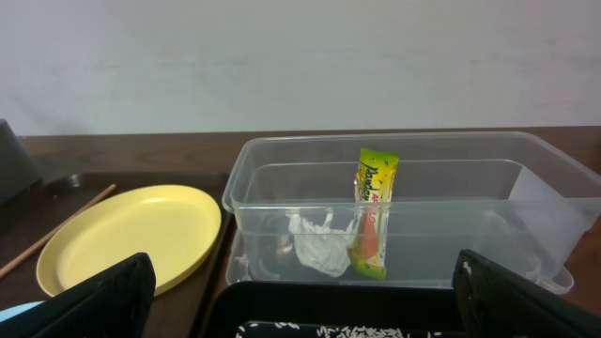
With respect to the gripper, is the yellow plate at [160, 220] located on the left or on the right?
Left, judging by the image.
Tell me the gap between the fingertips and the snack wrapper at [378, 163]. Use centimeters.
Around 25.8cm to the snack wrapper at [378, 163].
The yellow plate at [160, 220] — how far ahead of the fingertips along the approach axis in centimeters?
Estimated 24.7cm.
